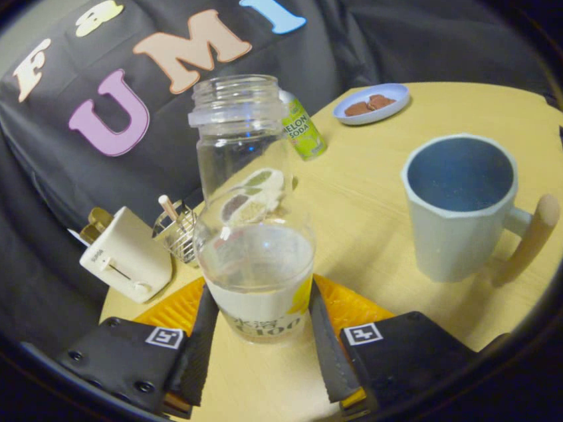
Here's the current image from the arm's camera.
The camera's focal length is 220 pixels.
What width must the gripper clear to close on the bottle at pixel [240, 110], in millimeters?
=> Around 37 millimeters
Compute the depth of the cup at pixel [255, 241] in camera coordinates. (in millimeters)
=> Around 89 millimeters
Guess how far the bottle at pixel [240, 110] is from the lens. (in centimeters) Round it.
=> Around 8 centimeters
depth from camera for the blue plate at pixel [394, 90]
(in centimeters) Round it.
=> Around 44 centimeters
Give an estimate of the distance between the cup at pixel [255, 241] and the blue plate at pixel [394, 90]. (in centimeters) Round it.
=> Around 59 centimeters
